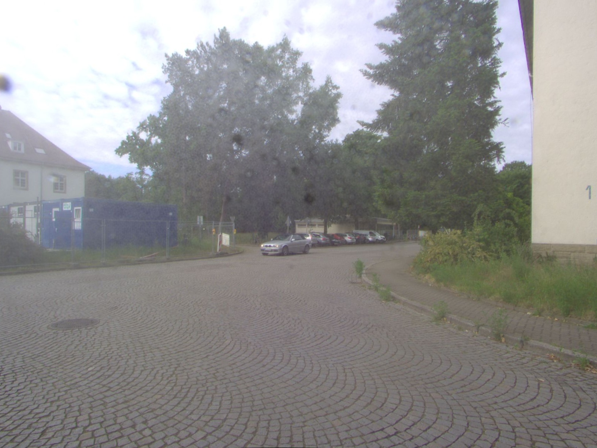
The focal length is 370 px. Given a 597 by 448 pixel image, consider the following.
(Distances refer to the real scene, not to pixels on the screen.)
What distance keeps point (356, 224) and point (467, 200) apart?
47.8 m

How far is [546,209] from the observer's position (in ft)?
46.6

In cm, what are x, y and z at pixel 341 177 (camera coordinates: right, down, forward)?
(625, -654, 5408)

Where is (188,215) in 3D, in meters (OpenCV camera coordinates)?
(-14.01, -1.00, 45.95)

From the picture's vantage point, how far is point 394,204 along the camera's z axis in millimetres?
17682

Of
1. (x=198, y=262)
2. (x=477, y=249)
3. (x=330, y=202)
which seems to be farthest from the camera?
(x=330, y=202)

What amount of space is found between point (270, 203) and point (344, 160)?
885 inches

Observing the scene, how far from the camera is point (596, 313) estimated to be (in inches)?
248

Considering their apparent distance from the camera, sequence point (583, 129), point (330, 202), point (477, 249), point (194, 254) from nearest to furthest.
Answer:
1. point (477, 249)
2. point (583, 129)
3. point (194, 254)
4. point (330, 202)

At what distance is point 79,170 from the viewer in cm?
4738

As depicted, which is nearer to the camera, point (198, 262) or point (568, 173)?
point (568, 173)

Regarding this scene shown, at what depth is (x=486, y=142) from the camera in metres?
17.5

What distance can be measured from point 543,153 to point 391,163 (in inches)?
241

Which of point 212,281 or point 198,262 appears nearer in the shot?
point 212,281

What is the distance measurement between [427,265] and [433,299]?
3934mm

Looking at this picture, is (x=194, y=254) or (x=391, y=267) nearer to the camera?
(x=391, y=267)

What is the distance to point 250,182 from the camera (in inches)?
1764

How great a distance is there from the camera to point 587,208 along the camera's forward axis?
13.6m

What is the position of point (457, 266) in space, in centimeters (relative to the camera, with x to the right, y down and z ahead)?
(512, 132, 1213)

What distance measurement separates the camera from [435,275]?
1068 cm

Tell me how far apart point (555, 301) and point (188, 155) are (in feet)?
160

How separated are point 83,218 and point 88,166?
115 ft

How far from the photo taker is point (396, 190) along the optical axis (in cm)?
1620
